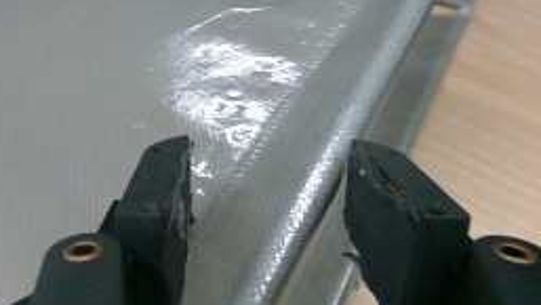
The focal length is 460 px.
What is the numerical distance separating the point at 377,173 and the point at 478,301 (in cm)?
3.0

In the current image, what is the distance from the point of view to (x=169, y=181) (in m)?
0.08

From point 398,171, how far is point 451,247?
0.81 inches

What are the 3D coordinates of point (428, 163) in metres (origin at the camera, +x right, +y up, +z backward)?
(0.113, -0.007, -0.343)

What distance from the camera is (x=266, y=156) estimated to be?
0.404ft

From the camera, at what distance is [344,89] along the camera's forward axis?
0.473 ft

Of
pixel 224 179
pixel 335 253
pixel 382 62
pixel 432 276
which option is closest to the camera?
pixel 432 276

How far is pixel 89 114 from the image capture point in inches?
6.26

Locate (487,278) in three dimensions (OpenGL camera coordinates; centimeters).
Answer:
(3.0, -1.8, -6.7)

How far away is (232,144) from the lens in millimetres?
133

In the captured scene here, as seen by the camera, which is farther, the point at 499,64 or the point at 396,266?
the point at 499,64

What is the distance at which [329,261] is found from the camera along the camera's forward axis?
0.29 m

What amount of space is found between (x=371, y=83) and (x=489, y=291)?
0.09 m

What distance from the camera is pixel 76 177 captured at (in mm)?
133

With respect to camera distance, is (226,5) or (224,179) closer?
(224,179)

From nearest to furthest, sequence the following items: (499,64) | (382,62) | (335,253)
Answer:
(382,62), (335,253), (499,64)

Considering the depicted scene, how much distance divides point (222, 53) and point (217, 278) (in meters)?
0.10

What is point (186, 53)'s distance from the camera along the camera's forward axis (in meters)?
0.17

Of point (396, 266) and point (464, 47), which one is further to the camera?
point (464, 47)

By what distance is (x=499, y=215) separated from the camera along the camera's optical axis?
314 millimetres

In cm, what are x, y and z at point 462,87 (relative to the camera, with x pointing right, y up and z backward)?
(15.6, 5.4, -38.9)

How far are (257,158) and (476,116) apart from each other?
0.30m
